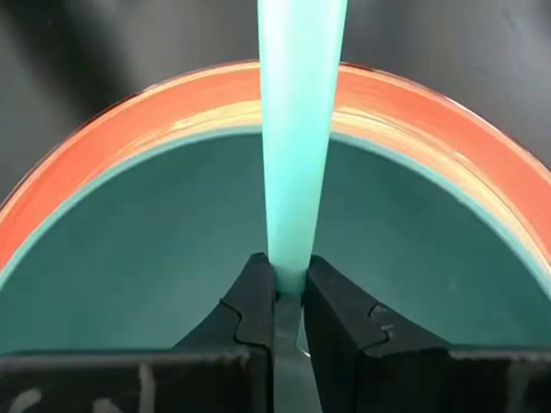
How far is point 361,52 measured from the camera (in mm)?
223

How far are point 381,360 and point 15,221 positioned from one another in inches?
6.59

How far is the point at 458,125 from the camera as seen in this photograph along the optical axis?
0.548 feet

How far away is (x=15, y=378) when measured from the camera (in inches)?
1.29

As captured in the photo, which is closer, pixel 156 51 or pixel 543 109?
pixel 543 109

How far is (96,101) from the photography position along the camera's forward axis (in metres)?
0.215

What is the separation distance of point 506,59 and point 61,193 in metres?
0.248

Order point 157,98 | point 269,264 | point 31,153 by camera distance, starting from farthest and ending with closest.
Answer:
point 31,153 → point 157,98 → point 269,264

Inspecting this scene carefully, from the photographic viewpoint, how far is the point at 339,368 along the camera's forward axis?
0.228 ft

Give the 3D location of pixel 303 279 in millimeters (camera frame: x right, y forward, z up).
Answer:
(7, 95, -19)

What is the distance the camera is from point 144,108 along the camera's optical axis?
0.591 ft

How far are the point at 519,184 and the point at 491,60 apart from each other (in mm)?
102

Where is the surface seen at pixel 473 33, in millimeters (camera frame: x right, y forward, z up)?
(117, 225, 102)

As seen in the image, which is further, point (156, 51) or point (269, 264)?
point (156, 51)

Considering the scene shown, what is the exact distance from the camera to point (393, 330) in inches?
2.56

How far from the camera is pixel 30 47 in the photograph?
23.3 cm

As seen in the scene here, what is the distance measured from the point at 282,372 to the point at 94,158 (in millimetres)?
127
